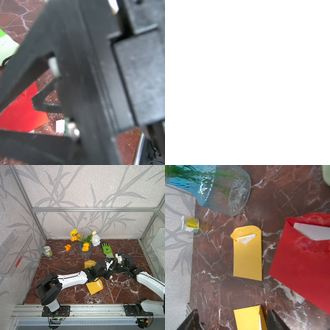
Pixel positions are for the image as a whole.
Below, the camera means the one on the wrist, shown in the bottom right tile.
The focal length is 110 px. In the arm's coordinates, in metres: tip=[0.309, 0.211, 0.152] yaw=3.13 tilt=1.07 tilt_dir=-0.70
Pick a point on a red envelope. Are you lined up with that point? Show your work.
Red envelope: at (314, 262)
Spot straight below the gripper: (304, 292)
Offset right in the picture ≈ 0.019 m
Offset up in the picture ≈ 0.046 m
Picture right, in the arm's axes = (cos(yaw), sin(yaw)) = (cos(3.13), sin(3.13)) = (-1.000, 0.012)
Picture up, in the arm's axes = (-sin(yaw), cos(yaw)) = (-0.012, -1.000)
Move = offset right · picture right + offset up · picture up = 0.019 · (-1.000, 0.012) + 0.046 · (-0.012, -1.000) = (-0.020, -0.046) m
Goal = tip + move = (0.309, 0.211) + (-0.020, -0.046) = (0.289, 0.165) m
Length of the move = √((-0.020)² + (-0.046)²) = 0.050 m
Lined up (within 0.02 m)? 0.050 ≥ 0.02, so no
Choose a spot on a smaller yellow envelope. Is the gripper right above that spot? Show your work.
Smaller yellow envelope: at (248, 255)
Spot straight below the gripper: (304, 292)
Offset right in the picture ≈ -0.129 m
Offset up in the picture ≈ 0.068 m
Picture right, in the arm's axes = (cos(yaw), sin(yaw)) = (cos(3.13), sin(3.13)) = (-1.000, 0.012)
Picture up, in the arm's axes = (-sin(yaw), cos(yaw)) = (-0.012, -1.000)
Move = offset right · picture right + offset up · picture up = -0.129 · (-1.000, 0.012) + 0.068 · (-0.012, -1.000) = (0.128, -0.070) m
Goal = tip + move = (0.309, 0.211) + (0.128, -0.070) = (0.437, 0.141) m
Length of the move = √(0.128² + (-0.070)²) = 0.146 m
Lined up (within 0.02 m)? 0.146 ≥ 0.02, so no
